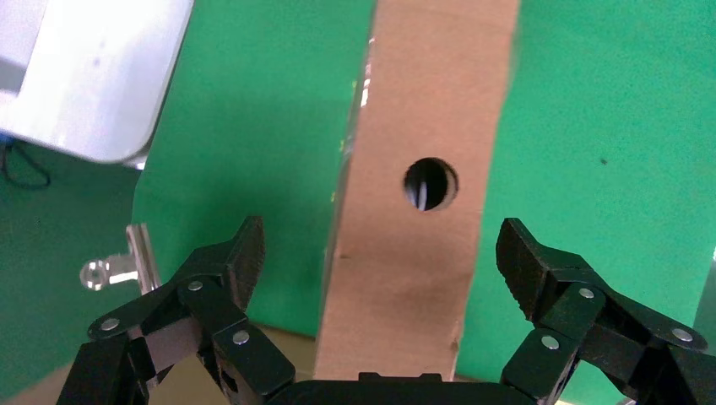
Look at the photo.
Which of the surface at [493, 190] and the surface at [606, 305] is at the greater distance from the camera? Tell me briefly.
The surface at [493, 190], by depth.
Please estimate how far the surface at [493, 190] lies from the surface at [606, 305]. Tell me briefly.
roughly 9.6 inches
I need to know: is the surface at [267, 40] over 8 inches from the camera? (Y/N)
Y
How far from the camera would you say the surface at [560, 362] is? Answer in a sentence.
That's 3.1 inches.
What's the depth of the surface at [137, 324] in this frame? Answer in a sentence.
The surface at [137, 324] sits about 3.4 inches away.
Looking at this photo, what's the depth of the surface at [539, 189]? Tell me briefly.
Roughly 13.2 inches from the viewpoint.
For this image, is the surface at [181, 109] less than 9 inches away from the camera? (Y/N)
N
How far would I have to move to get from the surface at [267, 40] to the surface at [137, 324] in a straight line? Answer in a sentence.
It's about 11.6 inches.
